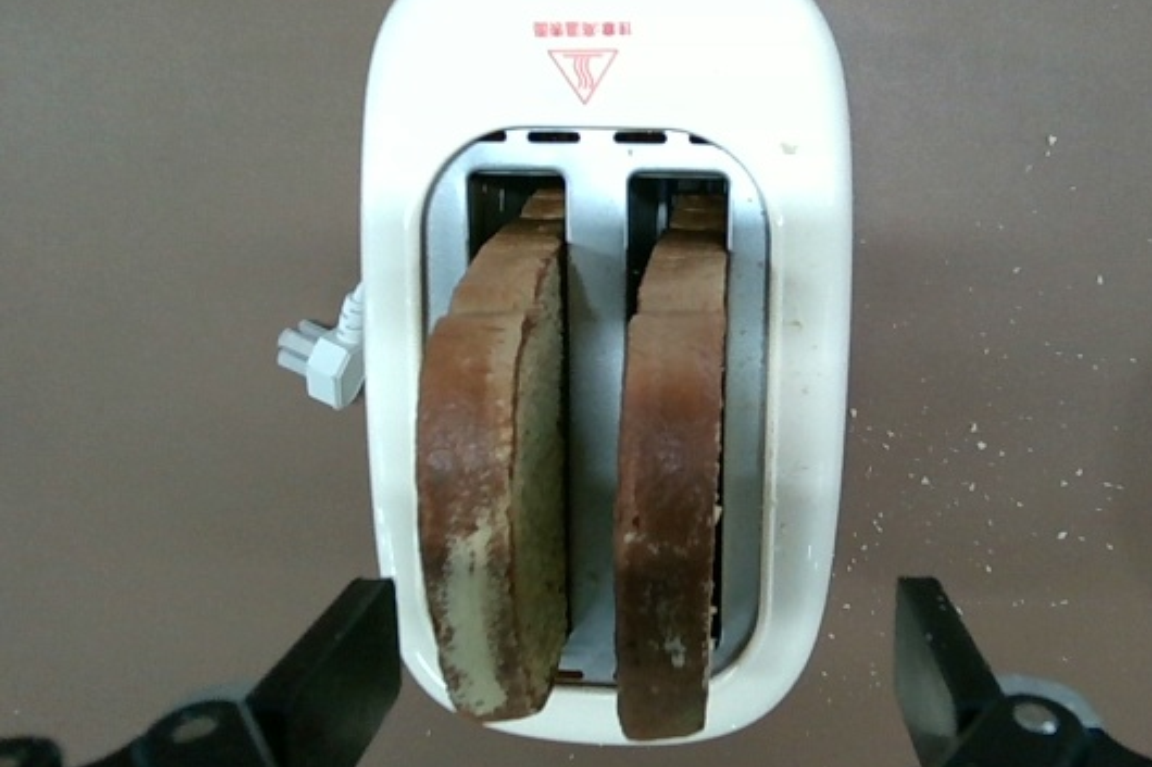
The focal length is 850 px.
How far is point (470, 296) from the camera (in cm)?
17.5
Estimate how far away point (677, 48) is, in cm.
20.3
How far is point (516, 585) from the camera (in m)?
0.163
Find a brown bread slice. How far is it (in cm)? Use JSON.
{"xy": [490, 442], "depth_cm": 15.2}
